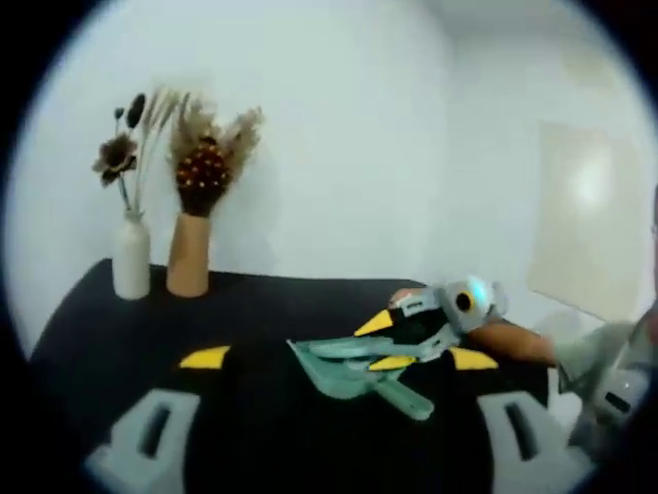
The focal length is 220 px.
Query: Which would the camera see as farther away: the black tabletop @ (257,309) or the surface at (473,96)?
(A) the black tabletop @ (257,309) (B) the surface at (473,96)
Result: B
Query: Which is at a greater distance from the camera, the surface at (419,220) or the surface at (417,128)?
(A) the surface at (417,128) (B) the surface at (419,220)
Result: B
Query: So how far away from us is the teal dustpan @ (334,379) in this picture?
(A) 4.8 inches (B) 8.4 inches
Result: B
Query: what is distance between the surface at (417,128) and the black tabletop @ (257,309)
(A) 34.6 inches (B) 8.0 inches (C) 3.8 inches (D) 16.6 inches
Result: A
Query: How far is the teal broom @ (355,348) from where the picture was taken?
(A) 5.3 inches (B) 9.8 inches
Result: B
Query: Depth to the surface at (385,68), please.
(A) 22.8 inches (B) 37.6 inches
Result: A
Query: the surface at (262,190) further from lens than the surface at (352,393)
(A) Yes (B) No
Result: A
Query: Please tell me the depth of the surface at (486,141) as seen from the camera.
(A) 48.2 inches (B) 29.2 inches
Result: B
